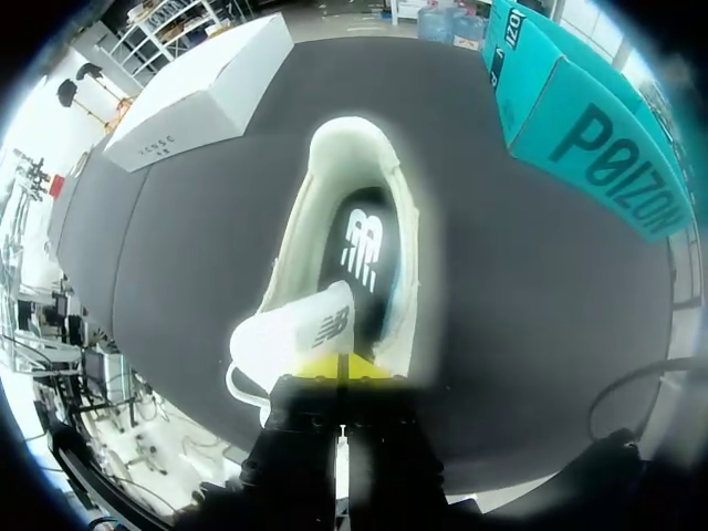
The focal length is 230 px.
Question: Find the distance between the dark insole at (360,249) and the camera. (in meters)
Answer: 0.169m

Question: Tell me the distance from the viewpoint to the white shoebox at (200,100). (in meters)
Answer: 0.191m

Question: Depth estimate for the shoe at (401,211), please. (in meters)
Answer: 0.131m

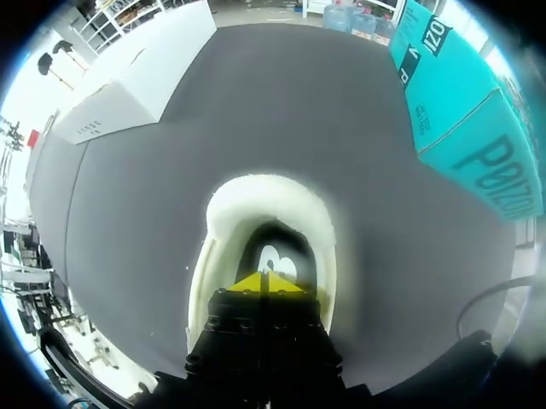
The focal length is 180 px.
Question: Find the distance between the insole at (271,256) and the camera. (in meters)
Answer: 0.116m

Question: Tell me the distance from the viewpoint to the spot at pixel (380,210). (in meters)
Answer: 0.158m

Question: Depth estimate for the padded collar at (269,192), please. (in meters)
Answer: 0.054m

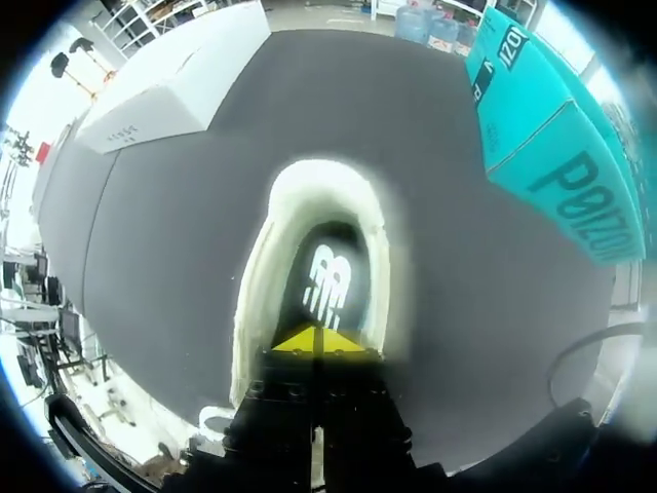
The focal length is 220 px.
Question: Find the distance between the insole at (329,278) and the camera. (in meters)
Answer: 0.144m

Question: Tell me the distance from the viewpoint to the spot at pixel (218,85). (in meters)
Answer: 0.209m

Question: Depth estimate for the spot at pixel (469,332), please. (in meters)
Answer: 0.169m

